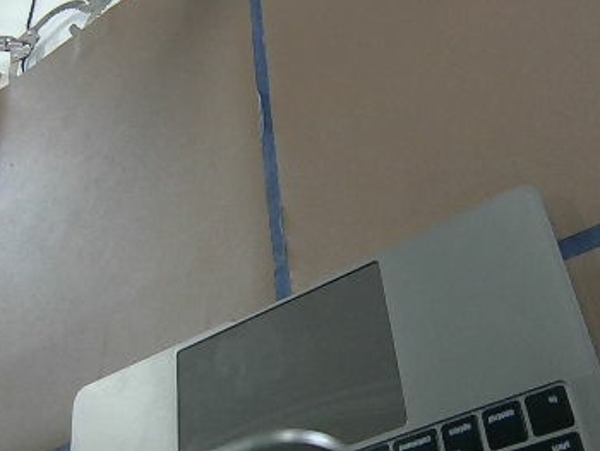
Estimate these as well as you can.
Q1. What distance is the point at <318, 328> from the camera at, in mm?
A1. 397

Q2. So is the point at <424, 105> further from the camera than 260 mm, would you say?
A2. yes

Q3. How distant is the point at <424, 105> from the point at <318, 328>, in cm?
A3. 13.4

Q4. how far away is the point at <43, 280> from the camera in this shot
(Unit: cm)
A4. 58.4

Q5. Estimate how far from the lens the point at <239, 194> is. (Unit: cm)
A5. 49.1

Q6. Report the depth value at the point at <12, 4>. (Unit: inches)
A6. 43.9

